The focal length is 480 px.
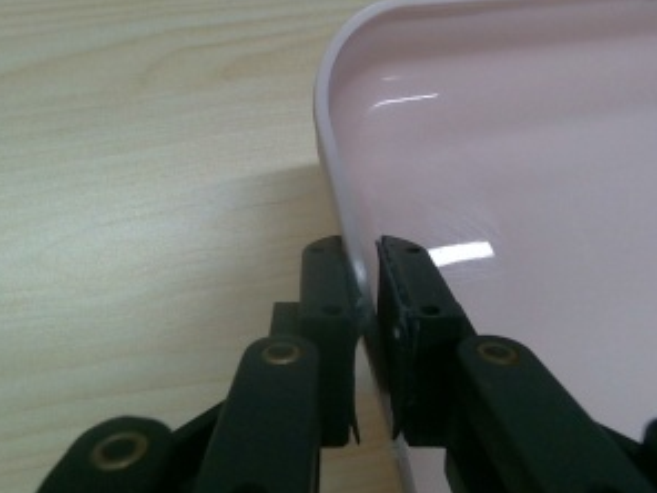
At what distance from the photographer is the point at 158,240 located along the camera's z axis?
0.19m

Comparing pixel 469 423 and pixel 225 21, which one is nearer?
pixel 469 423

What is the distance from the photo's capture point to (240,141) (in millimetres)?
198

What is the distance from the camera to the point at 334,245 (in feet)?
0.38

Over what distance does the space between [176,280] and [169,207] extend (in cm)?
2.9

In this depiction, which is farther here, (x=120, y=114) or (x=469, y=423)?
(x=120, y=114)

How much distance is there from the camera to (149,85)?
0.624ft

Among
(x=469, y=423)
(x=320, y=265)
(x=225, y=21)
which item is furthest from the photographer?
(x=225, y=21)

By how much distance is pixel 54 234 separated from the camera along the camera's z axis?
0.18m

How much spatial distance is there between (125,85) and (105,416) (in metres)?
0.13

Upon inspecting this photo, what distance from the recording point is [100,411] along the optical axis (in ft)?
0.59

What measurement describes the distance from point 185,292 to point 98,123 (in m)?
0.07

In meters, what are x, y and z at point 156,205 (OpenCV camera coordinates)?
(-0.068, -0.016, 0.189)

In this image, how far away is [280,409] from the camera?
0.06 meters

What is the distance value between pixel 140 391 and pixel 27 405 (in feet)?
0.13

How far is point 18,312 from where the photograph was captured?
0.17 metres

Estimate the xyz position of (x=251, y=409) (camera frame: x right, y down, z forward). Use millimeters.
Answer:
(-10, 21, 62)

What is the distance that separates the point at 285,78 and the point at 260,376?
0.532 ft

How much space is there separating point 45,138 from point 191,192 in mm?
58

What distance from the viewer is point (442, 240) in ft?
0.59

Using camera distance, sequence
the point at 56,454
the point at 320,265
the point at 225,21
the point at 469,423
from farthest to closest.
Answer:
the point at 225,21, the point at 56,454, the point at 320,265, the point at 469,423

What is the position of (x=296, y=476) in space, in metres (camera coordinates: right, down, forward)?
(-0.004, 0.025, 0.052)

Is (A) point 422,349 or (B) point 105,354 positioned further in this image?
(B) point 105,354
